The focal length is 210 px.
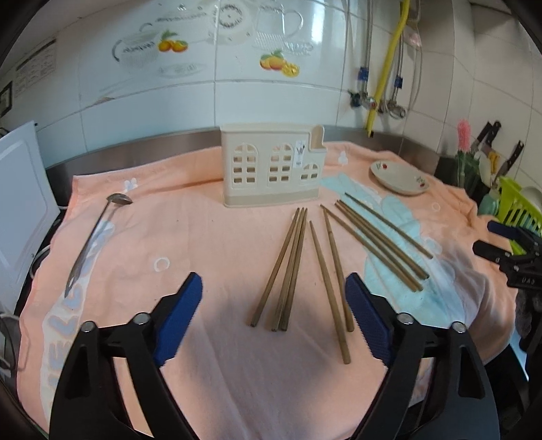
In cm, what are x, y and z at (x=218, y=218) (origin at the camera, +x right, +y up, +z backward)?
(-9.0, 0.3, -35.1)

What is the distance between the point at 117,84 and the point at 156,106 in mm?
115

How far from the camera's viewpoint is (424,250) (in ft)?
0.988

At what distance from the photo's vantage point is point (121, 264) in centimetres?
24.3

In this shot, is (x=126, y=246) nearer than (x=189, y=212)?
Yes

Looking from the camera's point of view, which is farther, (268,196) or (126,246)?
(268,196)

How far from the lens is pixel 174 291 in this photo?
0.749ft

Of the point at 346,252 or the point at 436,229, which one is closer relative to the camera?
the point at 346,252

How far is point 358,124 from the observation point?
1.801 feet

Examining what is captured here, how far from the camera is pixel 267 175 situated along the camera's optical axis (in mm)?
357

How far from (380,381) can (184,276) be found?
262mm

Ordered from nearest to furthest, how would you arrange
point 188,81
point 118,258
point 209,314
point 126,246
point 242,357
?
point 242,357
point 209,314
point 118,258
point 126,246
point 188,81

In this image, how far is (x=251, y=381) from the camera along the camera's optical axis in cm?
15.4

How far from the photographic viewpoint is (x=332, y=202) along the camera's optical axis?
41.9 cm

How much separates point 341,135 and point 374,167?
131 mm

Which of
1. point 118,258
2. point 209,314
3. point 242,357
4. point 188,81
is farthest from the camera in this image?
point 188,81

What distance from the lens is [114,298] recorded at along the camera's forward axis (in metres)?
0.199

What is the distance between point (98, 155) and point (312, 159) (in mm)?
468

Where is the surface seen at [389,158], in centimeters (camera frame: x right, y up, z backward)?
(37.6, 19.7, -57.5)

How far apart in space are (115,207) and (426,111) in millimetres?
913

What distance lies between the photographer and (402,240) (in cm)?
32.8

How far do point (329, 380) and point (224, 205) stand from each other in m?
0.325

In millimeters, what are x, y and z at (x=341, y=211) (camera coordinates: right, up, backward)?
(136, 17, -391)
